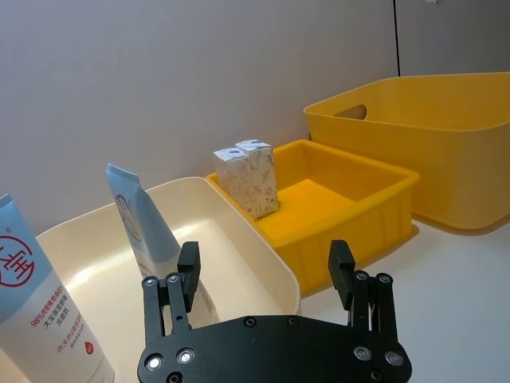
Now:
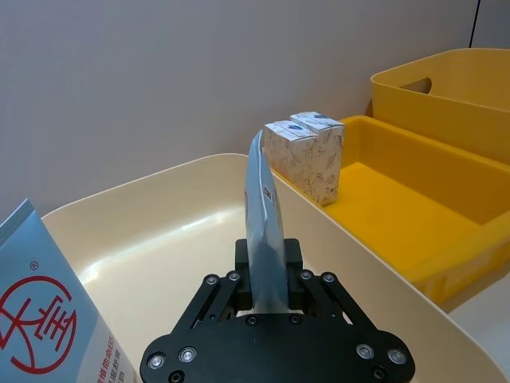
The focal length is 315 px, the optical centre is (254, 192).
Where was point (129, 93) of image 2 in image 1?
[105, 137]
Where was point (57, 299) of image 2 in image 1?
[22, 252]
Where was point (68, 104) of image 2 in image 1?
[60, 147]
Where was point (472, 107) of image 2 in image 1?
[360, 122]
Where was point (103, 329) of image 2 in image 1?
[55, 279]
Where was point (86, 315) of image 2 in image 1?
[41, 267]
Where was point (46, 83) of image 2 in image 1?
[45, 134]
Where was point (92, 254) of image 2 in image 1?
[82, 263]
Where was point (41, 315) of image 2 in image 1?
[10, 257]
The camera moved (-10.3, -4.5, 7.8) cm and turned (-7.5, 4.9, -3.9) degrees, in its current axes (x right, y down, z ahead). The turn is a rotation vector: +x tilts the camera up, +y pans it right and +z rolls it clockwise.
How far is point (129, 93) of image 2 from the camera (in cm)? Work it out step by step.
Same point in image 1: (105, 137)
Lens distortion: small
Without the rotation = (105, 137) rotated by (7.5, -4.9, 3.9) degrees = (70, 78)
Disparity in x = 70 - 129 = -59 px
Pixels from centre = 70 - 254 = -184 px
Depth = (focal length * move right - pixels from centre * move ahead) / disparity = (315 * (-10.3) - (-184) * 7.8) / (-59) = (-3244.5 - (-1435.2)) / (-59) = -1809.3 / (-59) = 30.7 cm
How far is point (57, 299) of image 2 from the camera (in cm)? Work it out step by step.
Same point in image 1: (22, 252)
Lens distortion: small
Without the rotation = (22, 252) rotated by (7.5, -4.9, 3.9) degrees = (-21, 195)
Disparity in y = 195 - 299 = -104 px
Pixels from centre = 195 - 192 = 3 px
Depth = (focal length * move down - pixels from centre * move ahead) / disparity = (315 * (-4.5) - 3 * 7.8) / (-104) = (-1417.5 - 23.4) / (-104) = -1440.9 / (-104) = 13.9 cm
